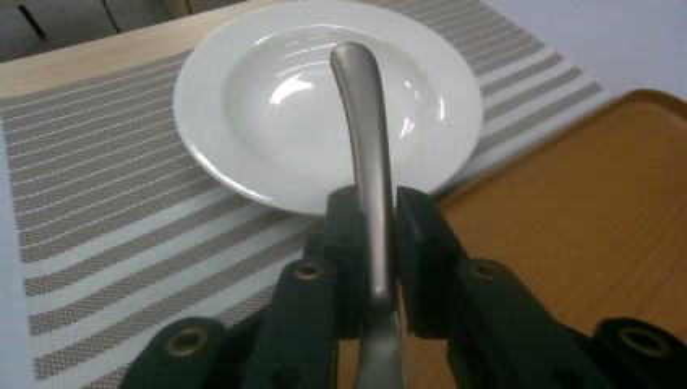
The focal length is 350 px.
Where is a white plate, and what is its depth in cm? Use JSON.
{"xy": [258, 107], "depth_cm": 26.2}
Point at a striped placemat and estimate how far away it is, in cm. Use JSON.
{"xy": [153, 250], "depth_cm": 20.7}
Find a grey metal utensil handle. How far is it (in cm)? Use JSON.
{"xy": [354, 62], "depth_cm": 12.1}
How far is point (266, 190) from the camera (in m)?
0.199
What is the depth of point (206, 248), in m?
0.210
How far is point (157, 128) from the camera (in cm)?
25.8
